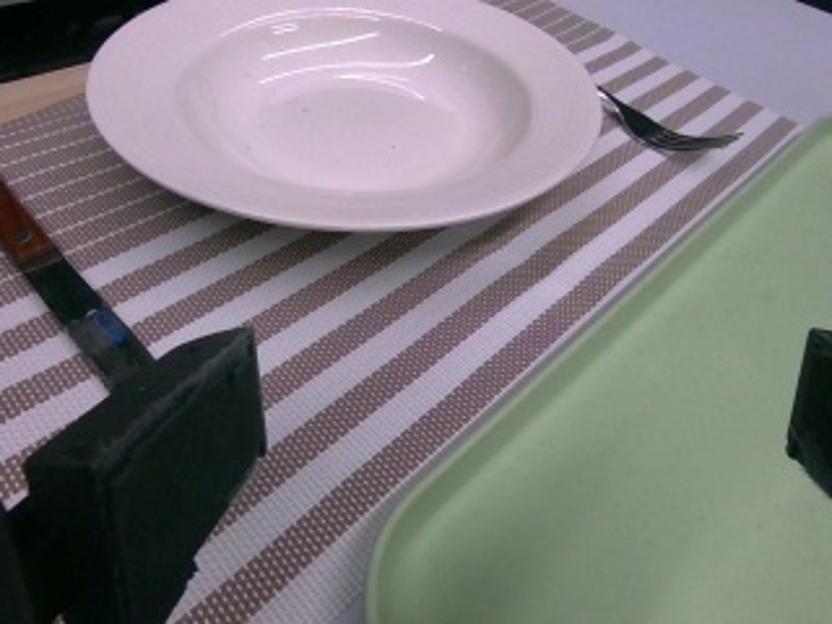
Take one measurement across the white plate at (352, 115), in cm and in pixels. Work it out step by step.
True size ≈ 19.5 cm
Opposite edges: (92, 115), (599, 115)
Size in the image = 599 − 92 = 507 px
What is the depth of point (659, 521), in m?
0.158
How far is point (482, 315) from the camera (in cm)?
20.5
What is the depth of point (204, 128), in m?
0.228
